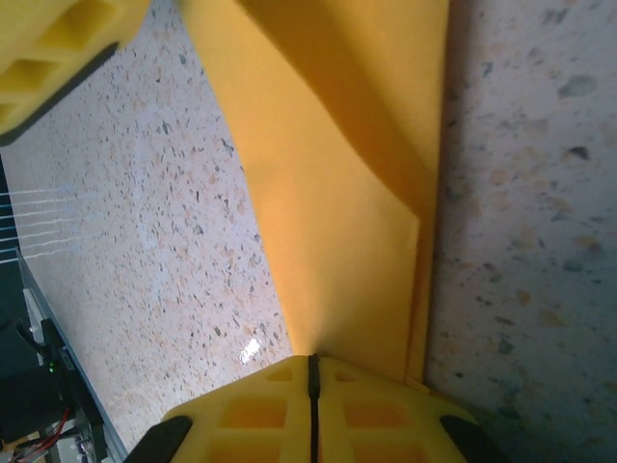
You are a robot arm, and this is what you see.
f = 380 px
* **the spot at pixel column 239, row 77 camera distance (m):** 0.09
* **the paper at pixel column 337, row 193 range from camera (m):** 0.08
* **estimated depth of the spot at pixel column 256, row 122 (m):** 0.09
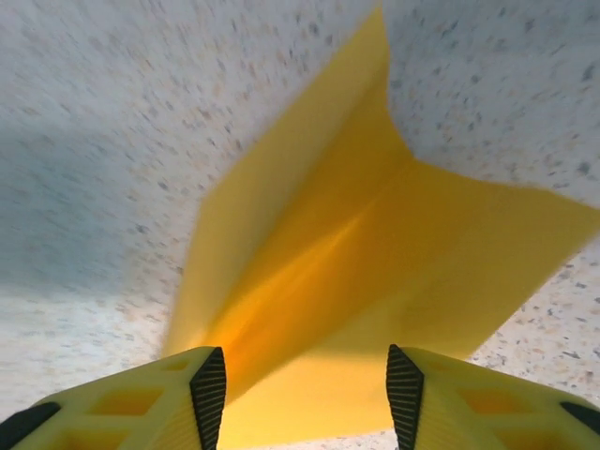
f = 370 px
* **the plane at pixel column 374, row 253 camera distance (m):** 0.15
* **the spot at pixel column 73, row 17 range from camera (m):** 0.18
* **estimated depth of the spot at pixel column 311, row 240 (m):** 0.16
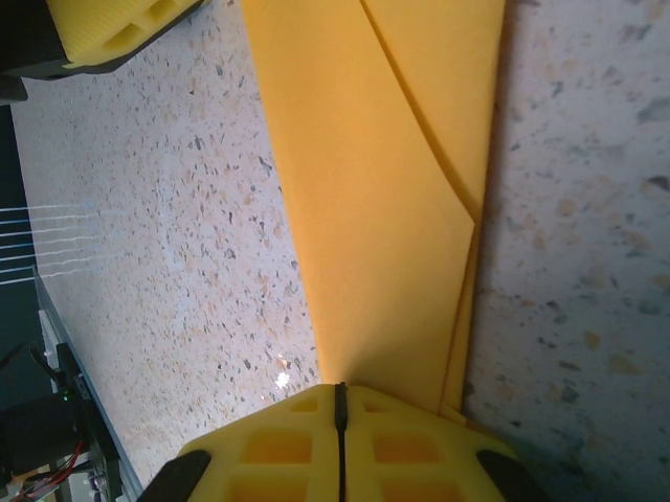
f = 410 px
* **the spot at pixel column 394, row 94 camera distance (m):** 0.07
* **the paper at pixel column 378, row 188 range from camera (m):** 0.08
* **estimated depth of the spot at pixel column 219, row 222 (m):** 0.13
